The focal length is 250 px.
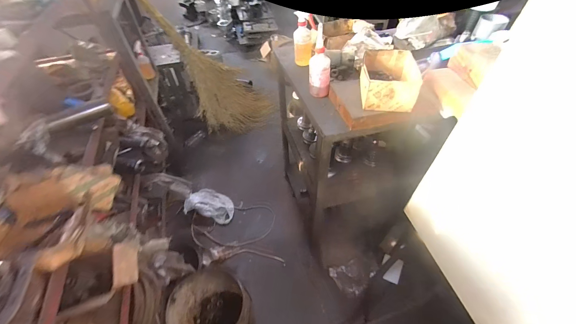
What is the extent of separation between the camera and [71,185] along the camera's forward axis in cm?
64.4

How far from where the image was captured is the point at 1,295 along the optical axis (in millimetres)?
460

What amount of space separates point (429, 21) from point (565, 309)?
955 millimetres

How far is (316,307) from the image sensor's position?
126.4cm

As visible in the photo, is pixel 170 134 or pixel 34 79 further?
pixel 170 134

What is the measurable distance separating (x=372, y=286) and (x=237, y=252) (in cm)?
73.5

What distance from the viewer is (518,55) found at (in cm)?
45.9

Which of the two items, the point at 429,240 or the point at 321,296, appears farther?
the point at 321,296

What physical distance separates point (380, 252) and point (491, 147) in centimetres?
98.9

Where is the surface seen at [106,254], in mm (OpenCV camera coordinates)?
(-576, 293, 806)

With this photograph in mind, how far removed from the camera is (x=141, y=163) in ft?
3.495

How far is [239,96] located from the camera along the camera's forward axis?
6.810 feet

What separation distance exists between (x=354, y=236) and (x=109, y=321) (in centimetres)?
110.0

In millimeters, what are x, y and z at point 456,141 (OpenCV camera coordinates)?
(417, -50, 628)

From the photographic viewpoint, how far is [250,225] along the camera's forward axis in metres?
1.555

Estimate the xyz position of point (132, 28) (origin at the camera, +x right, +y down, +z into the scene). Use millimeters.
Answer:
(-871, -744, 1417)

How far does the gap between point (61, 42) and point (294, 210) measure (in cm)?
153.8

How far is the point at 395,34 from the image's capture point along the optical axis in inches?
40.89

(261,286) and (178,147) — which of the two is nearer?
(261,286)

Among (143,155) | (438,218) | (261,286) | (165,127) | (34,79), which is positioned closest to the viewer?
(438,218)

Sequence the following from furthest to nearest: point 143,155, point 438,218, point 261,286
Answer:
point 261,286 > point 143,155 > point 438,218

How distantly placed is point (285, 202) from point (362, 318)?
72.3 cm

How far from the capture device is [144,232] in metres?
1.219
